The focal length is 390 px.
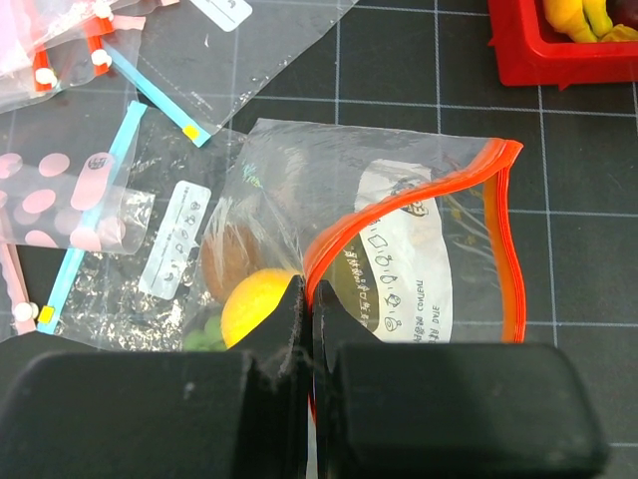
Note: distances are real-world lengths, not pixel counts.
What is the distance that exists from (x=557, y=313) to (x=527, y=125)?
0.624ft

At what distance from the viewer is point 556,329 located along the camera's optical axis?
36.8cm

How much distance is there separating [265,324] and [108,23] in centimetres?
40.7

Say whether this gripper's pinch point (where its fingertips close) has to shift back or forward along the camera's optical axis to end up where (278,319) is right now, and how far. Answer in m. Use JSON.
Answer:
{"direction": "back", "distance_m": 0.045}

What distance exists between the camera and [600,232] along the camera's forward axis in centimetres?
38.5

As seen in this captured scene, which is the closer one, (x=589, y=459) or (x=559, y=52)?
(x=589, y=459)

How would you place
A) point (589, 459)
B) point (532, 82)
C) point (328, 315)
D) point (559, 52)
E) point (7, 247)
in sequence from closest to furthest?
1. point (589, 459)
2. point (328, 315)
3. point (559, 52)
4. point (7, 247)
5. point (532, 82)

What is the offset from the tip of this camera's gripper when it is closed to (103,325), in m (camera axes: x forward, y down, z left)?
(0.195, 0.056, 0.189)

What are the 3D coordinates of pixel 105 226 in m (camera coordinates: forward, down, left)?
(0.321, -0.013, 0.177)

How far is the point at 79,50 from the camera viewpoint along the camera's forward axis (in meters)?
0.370

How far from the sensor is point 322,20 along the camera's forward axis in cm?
40.1

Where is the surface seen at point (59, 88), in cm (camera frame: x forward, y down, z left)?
(36.8, -14.6, 24.8)

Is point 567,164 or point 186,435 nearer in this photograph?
point 186,435

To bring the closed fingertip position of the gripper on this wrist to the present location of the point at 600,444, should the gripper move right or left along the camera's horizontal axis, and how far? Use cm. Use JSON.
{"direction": "right", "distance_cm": 2.5}

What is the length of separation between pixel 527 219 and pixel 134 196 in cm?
37.2

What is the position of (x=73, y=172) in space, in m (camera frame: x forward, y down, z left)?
(0.344, -0.062, 0.219)

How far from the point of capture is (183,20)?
393mm

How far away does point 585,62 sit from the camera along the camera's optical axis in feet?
1.100

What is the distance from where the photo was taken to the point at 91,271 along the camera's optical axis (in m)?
0.350

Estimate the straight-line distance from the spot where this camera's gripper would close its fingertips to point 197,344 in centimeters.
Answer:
23.5

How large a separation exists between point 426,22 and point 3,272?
1.560ft

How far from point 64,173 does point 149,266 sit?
0.110 m

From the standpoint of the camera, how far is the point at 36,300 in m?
0.345

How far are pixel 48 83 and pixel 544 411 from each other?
45.8cm

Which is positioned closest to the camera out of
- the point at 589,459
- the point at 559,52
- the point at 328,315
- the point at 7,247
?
the point at 589,459

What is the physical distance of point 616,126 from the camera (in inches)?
15.85

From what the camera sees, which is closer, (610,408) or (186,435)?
(186,435)
